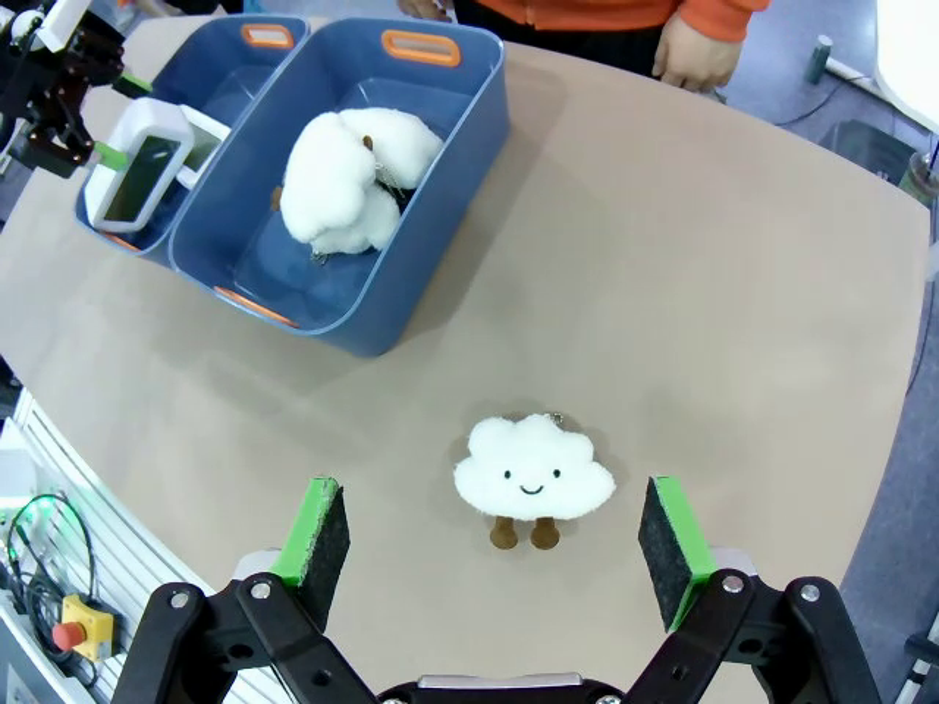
the cloud plush @ x=530, y=470 width (real) (millimetres) = 68
the cloud plush @ x=530, y=470 len (millimetres) = 97
the cloud plush @ x=530, y=470 camera depth (millimetres) = 332
